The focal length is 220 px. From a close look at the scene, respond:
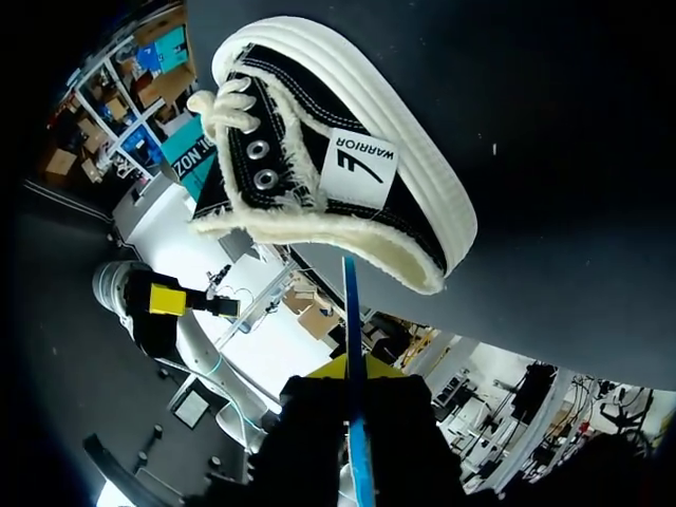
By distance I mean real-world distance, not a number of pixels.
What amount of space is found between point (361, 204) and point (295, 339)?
3.372 metres

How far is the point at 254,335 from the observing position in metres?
2.981

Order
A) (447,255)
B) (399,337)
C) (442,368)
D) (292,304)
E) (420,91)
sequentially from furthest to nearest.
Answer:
(399,337), (292,304), (442,368), (447,255), (420,91)

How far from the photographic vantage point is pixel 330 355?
3.139 meters

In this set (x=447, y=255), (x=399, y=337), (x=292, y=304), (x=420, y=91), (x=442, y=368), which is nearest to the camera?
(x=420, y=91)

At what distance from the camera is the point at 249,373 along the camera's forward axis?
2908 mm

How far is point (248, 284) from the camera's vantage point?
9.776ft

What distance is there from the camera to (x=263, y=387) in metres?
2.958

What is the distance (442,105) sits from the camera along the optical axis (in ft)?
0.276

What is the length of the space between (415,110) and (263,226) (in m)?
0.103

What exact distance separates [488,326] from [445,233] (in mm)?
156

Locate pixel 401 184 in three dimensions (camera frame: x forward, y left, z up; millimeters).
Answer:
(108, -26, 44)

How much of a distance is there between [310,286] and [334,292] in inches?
9.44

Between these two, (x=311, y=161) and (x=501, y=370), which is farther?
(x=501, y=370)

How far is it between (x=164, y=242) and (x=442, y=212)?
398.7 centimetres

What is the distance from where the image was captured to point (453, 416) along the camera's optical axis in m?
2.573

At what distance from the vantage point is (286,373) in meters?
3.105

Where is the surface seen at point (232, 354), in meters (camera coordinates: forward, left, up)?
(2.852, 1.816, -1.294)

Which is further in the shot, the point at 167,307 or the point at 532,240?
the point at 167,307

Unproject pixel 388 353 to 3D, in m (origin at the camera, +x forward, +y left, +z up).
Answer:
(2.388, -0.409, -0.959)

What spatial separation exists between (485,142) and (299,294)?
1.713m

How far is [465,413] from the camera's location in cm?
256.1

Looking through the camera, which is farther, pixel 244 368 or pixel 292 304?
pixel 244 368
